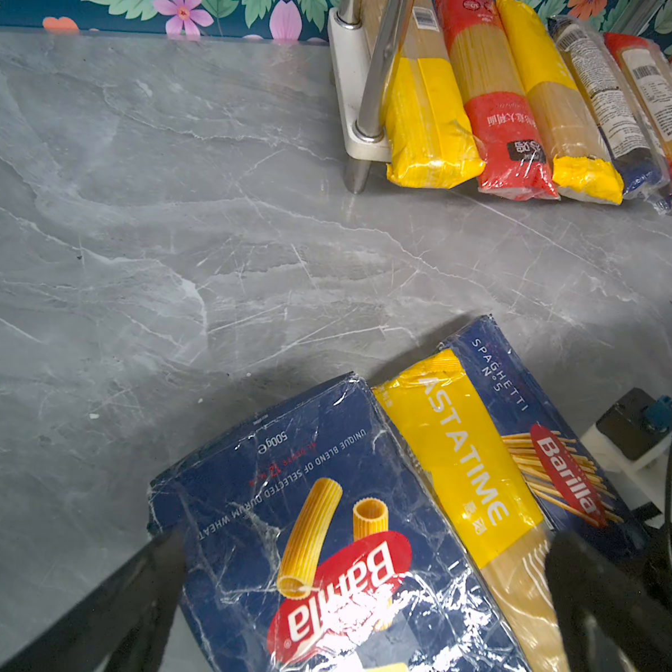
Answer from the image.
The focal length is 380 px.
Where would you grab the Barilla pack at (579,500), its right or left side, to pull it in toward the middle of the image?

Left.

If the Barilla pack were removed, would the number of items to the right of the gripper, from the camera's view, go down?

Yes.

